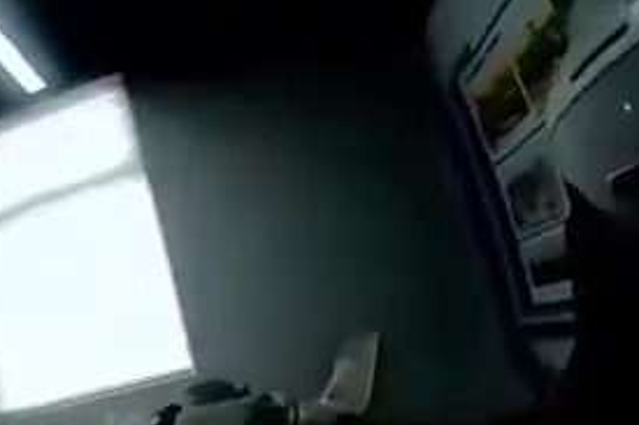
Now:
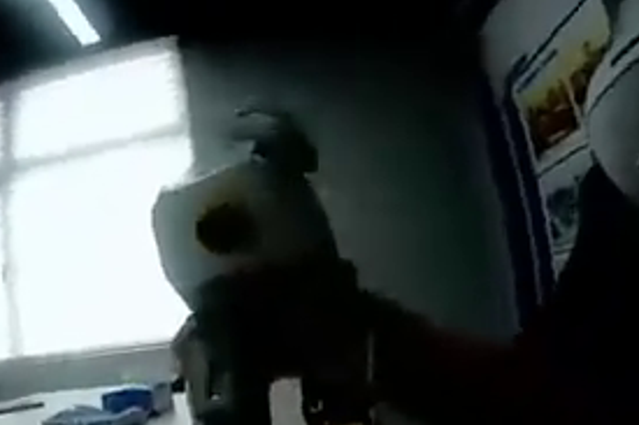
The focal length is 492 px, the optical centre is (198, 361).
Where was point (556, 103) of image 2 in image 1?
[505, 89]
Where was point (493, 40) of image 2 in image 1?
[438, 38]
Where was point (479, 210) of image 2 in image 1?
[441, 208]
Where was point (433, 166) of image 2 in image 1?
[390, 171]
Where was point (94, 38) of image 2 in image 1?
[39, 85]
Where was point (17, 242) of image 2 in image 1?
out of view
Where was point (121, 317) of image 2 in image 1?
[99, 361]
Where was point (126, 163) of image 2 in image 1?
[86, 207]
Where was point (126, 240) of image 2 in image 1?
[95, 284]
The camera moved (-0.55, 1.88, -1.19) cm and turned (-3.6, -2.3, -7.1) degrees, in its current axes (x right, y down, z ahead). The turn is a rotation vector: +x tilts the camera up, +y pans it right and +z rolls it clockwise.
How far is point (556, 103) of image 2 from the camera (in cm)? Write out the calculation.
Same point in image 1: (505, 89)
Lens distortion: too large to triangulate
Depth by eye: about 123.4 cm
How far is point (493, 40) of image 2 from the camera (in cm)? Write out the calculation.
Same point in image 1: (438, 38)
Lens distortion: too large to triangulate
Depth by eye: about 149.7 cm
